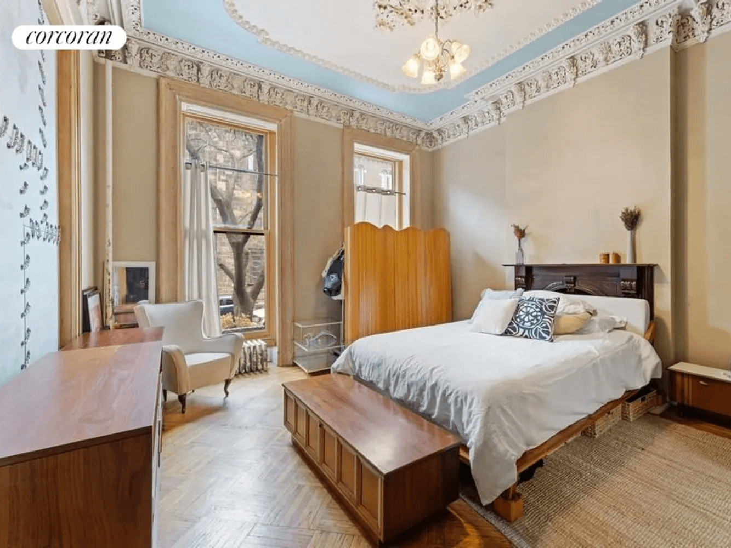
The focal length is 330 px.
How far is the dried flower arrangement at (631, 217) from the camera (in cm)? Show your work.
Opposite edges: (630, 207), (630, 230)
Actual size ≈ 21.9 cm
Size in the image = 230 − 207 = 23 px
Depth = focal length × actual size / size in the image = 330 × 21.9 / 23 = 314.2 cm
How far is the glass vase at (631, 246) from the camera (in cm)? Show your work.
Opposite edges: (631, 229), (631, 263)
Actual size ≈ 31.6 cm
Size in the image = 263 − 229 = 34 px
Depth = focal length × actual size / size in the image = 330 × 31.6 / 34 = 306.7 cm
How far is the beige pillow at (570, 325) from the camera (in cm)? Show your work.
Opposite edges: (554, 320), (591, 317)
Actual size ≈ 31.2 cm
Size in the image = √((591 − 554)² + (320 − 317)²) = 37 px
Depth = focal length × actual size / size in the image = 330 × 31.2 / 37 = 278.3 cm
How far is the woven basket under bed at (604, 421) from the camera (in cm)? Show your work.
Opposite edges: (583, 435), (622, 405)
Actual size ≈ 37.5 cm
Size in the image = √((622 − 583)² + (435 − 405)²) = 49 px
Depth = focal length × actual size / size in the image = 330 × 37.5 / 49 = 252.6 cm
